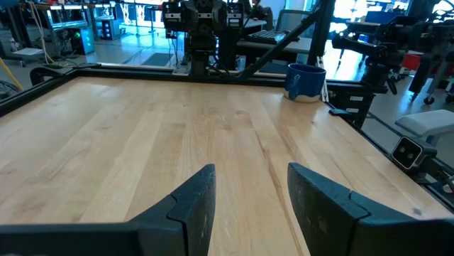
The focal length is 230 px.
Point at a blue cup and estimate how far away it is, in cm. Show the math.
Location: (305, 80)
Endpoints: (286, 80), (322, 86)
Size in the image = sqrt((322 - 286)^2 + (86 - 80)^2) = 36 px
True size ≈ 9.7 cm
Depth = focal length * true size / size in the image = 230 * 9.7 / 36 = 62.0 cm
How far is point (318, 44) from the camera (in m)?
0.70
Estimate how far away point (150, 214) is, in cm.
6.2
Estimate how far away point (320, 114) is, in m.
0.57
